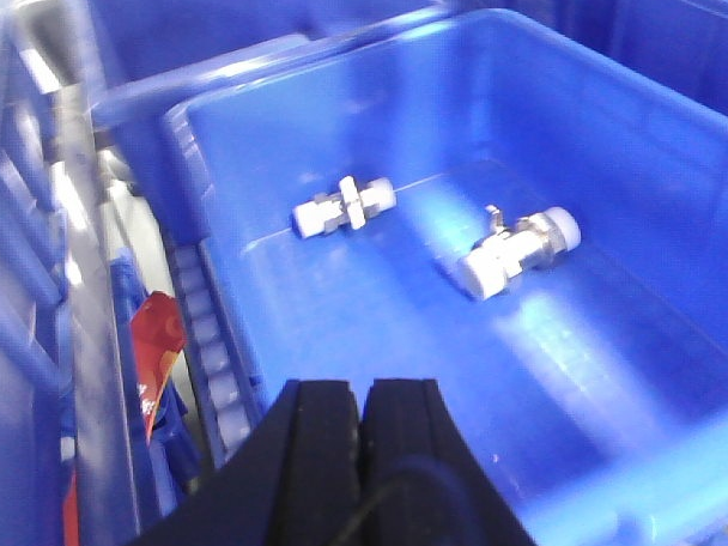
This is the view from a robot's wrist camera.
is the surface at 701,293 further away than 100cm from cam no
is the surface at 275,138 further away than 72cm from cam no
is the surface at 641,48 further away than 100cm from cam no
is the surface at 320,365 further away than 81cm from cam no
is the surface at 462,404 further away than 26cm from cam yes
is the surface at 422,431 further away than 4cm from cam yes
